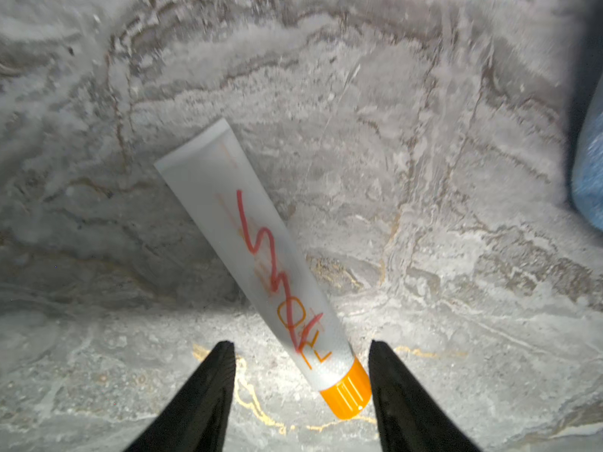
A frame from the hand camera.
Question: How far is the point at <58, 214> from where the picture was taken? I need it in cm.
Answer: Maybe 15.2 centimeters.

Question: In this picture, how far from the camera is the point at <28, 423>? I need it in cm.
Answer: Approximately 14.8 centimeters.

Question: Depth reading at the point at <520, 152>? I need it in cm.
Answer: Looks like 18.3 centimeters.

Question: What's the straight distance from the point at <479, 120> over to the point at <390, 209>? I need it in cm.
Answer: Roughly 9.3 centimeters.

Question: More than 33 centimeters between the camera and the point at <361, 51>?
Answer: no

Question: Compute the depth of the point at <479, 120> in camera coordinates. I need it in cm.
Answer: Maybe 18.0 centimeters.

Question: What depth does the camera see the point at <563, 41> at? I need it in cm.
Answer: 19.0 centimeters or so.

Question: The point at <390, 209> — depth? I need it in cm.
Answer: About 17.1 centimeters from the camera.

